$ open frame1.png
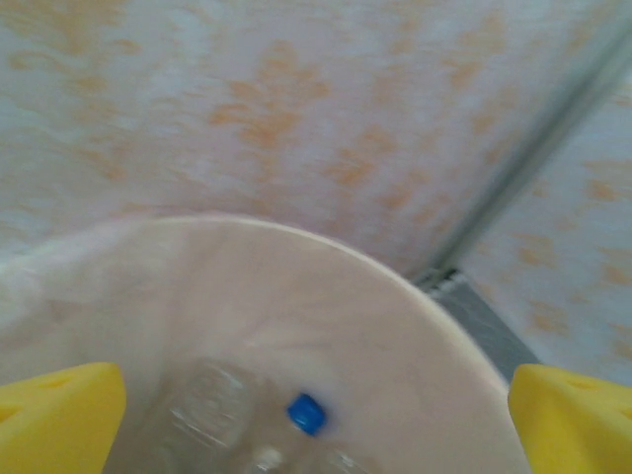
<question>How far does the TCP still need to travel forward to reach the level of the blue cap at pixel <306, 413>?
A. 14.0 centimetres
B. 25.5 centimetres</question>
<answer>A. 14.0 centimetres</answer>
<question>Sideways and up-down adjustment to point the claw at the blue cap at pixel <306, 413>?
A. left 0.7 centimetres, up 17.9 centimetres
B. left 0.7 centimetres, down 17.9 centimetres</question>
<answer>B. left 0.7 centimetres, down 17.9 centimetres</answer>
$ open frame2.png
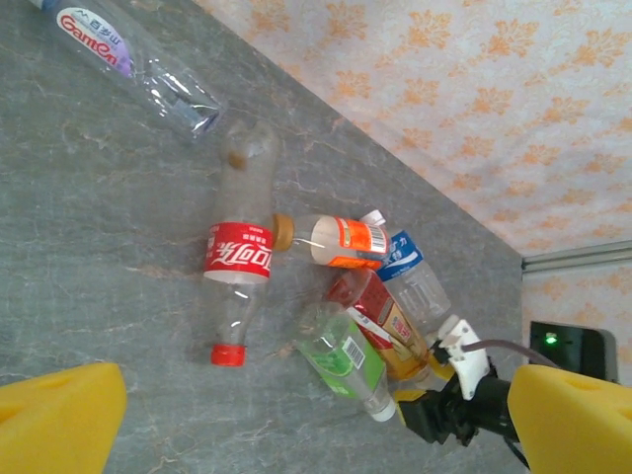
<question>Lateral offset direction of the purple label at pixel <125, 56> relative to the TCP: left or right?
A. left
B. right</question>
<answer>A. left</answer>
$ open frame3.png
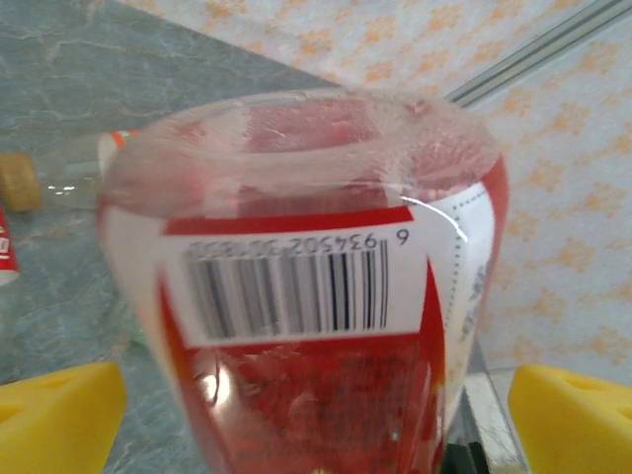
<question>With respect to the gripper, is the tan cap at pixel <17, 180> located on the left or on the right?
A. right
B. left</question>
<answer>B. left</answer>
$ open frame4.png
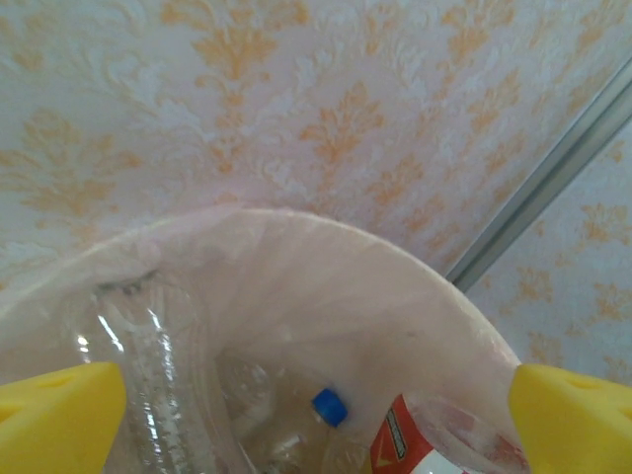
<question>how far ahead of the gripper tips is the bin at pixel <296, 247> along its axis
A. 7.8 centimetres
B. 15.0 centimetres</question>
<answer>B. 15.0 centimetres</answer>
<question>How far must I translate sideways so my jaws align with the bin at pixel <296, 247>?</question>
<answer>left 1.3 centimetres</answer>
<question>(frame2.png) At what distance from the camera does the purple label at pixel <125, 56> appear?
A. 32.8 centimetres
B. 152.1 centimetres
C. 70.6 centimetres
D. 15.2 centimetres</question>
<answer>A. 32.8 centimetres</answer>
